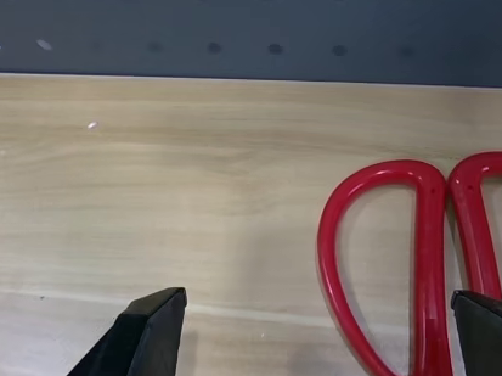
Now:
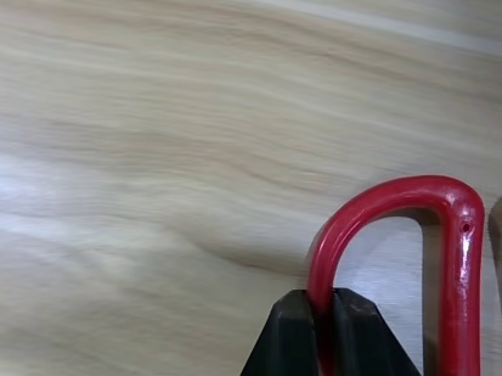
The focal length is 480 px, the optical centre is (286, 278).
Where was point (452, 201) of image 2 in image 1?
moved
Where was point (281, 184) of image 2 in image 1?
out of view
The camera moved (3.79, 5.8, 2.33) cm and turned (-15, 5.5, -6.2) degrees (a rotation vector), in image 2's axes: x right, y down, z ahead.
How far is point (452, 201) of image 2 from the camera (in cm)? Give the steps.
In image 1: it moved, so can't triangulate
Depth ≈ 11.9 cm
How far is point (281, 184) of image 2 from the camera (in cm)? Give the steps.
In image 1: out of view, so can't triangulate
Depth ≈ 13.0 cm
